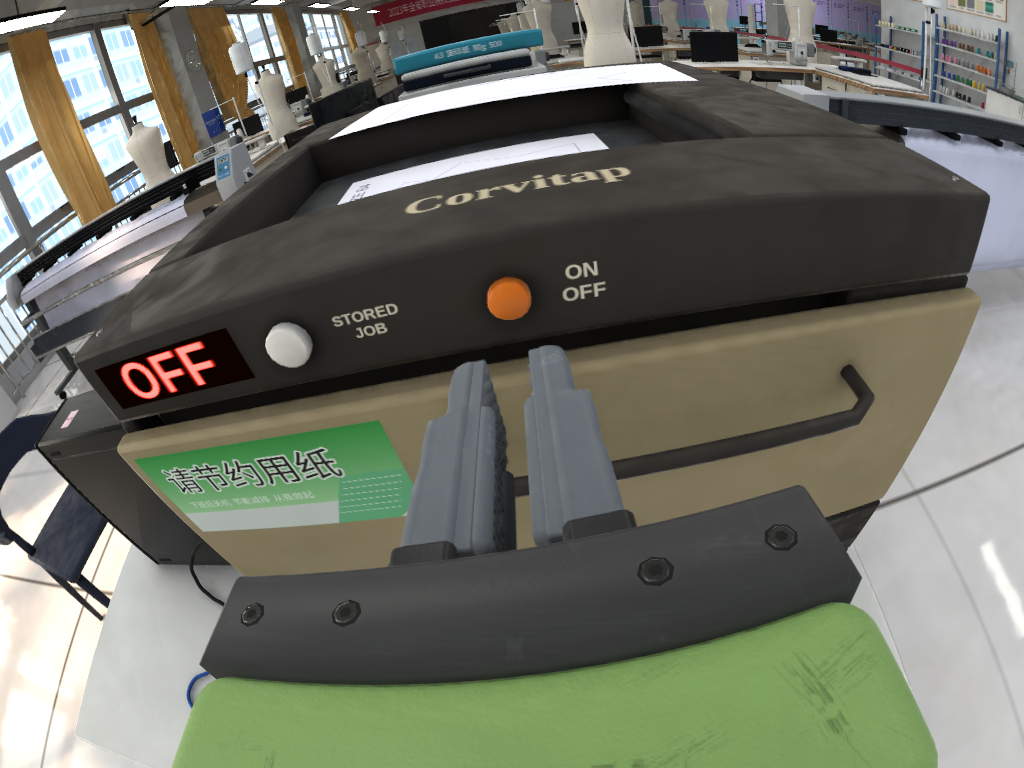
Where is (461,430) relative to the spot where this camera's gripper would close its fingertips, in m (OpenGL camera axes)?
(-0.013, -0.008, 0.039)

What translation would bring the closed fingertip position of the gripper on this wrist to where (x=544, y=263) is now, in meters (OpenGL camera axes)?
(0.012, 0.052, -0.040)

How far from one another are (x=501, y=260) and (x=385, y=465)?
0.122 metres

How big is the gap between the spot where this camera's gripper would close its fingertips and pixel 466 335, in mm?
70

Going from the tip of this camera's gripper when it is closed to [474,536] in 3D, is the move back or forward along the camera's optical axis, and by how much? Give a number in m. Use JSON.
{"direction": "back", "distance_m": 0.069}

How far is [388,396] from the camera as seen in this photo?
21.8cm

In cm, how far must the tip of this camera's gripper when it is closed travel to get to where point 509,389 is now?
6.1

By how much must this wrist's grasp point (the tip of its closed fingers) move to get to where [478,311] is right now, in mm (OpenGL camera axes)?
(-16, 34, -54)

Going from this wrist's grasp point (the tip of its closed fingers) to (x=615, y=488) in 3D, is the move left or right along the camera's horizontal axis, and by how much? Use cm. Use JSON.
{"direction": "right", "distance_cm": 1.7}

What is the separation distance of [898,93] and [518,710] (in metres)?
4.527

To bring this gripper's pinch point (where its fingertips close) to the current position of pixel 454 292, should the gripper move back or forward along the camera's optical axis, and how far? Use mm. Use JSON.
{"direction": "forward", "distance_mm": 47}

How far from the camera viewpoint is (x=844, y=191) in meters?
0.175

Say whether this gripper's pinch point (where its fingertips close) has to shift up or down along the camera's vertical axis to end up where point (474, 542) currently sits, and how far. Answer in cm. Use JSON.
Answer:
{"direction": "down", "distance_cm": 2.6}

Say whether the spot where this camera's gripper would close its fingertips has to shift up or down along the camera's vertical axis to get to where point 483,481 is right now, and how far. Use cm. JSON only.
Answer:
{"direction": "down", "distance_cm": 1.7}

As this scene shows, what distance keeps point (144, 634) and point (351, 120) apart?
2.650 feet

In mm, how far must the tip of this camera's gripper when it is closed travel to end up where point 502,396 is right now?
64

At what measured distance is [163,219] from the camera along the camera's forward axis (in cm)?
212.7

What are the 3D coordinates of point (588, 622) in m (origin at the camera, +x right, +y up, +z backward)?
(0.009, -0.029, -0.053)

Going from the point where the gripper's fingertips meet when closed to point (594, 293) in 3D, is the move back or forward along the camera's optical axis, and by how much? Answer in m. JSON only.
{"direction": "forward", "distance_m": 0.051}

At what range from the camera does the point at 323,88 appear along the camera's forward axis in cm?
600.2
